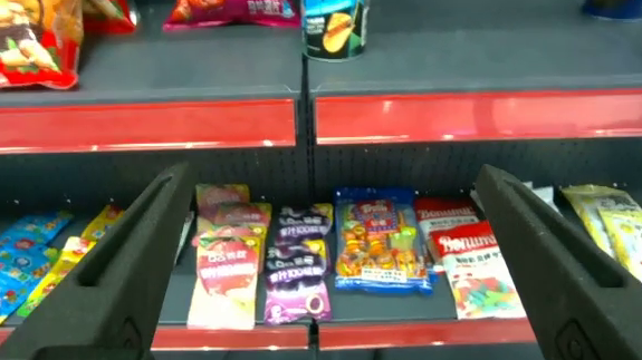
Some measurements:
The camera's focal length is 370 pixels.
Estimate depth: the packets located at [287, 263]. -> Around 65.6 centimetres.
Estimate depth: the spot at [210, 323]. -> Around 58.0 centimetres.
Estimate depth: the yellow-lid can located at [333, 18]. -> Around 35.3 centimetres.
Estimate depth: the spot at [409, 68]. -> Around 35.6 centimetres.
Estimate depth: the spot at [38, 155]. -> Around 74.6 centimetres.
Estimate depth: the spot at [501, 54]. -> Around 38.1 centimetres.
